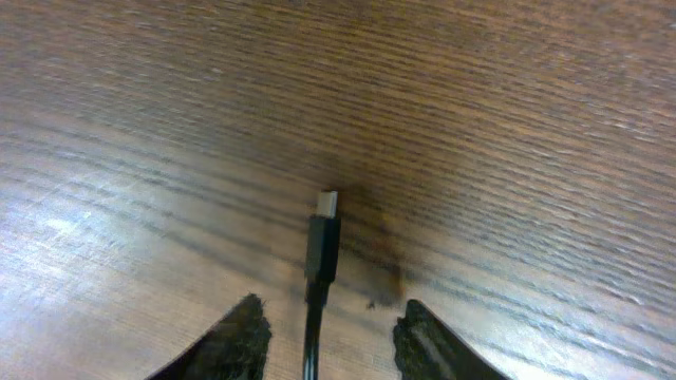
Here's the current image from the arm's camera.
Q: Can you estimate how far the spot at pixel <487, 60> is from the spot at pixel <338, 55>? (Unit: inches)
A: 1.5 inches
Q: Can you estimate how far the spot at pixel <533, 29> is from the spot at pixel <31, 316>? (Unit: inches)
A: 7.8 inches
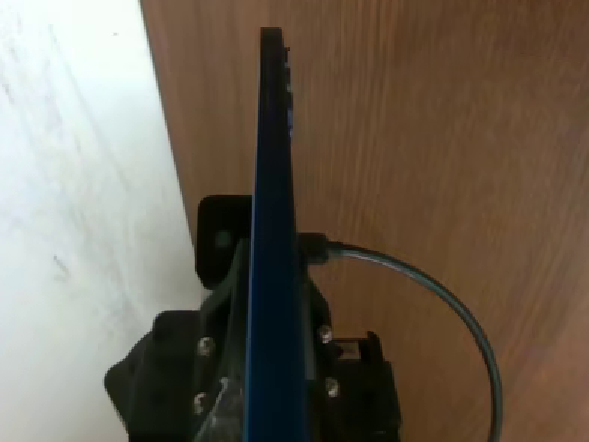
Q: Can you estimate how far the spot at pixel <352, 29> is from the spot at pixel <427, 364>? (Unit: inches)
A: 14.1 inches
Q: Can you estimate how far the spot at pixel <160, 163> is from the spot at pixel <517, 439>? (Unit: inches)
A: 19.4 inches
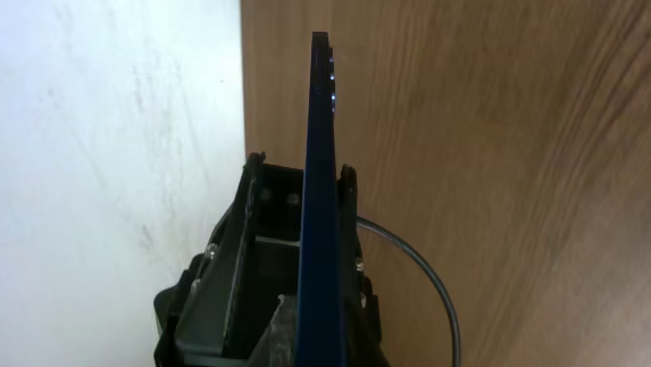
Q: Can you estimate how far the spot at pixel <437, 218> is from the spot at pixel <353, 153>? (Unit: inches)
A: 4.7 inches
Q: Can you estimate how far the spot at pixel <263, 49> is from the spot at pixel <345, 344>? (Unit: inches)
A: 18.0 inches
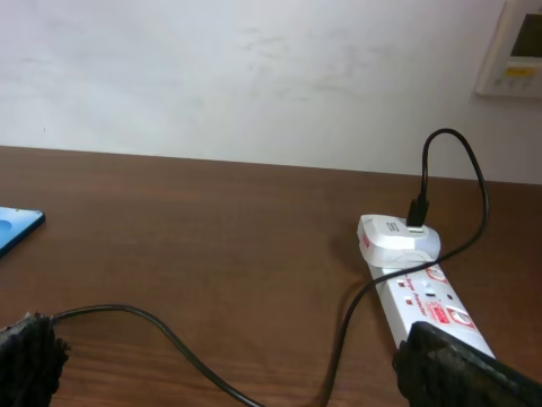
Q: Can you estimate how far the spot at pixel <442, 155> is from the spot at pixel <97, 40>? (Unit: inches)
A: 22.7 inches
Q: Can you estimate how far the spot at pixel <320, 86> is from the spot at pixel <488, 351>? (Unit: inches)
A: 16.2 inches
